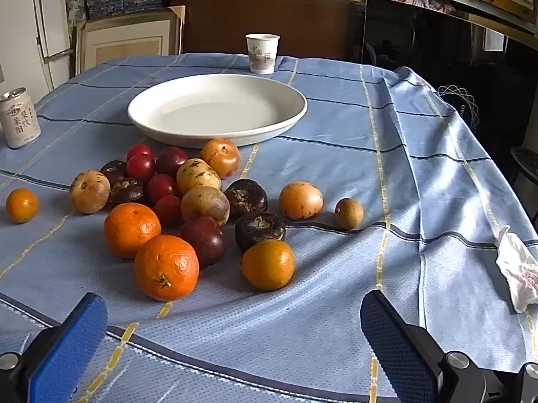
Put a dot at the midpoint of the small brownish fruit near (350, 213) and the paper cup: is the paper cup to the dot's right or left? left
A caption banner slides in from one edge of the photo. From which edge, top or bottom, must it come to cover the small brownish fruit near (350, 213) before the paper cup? bottom
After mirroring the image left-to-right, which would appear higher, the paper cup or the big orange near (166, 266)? the paper cup
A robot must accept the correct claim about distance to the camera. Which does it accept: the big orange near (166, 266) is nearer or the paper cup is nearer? the big orange is nearer
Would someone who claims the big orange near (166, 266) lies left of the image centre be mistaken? no
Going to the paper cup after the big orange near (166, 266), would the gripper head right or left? right
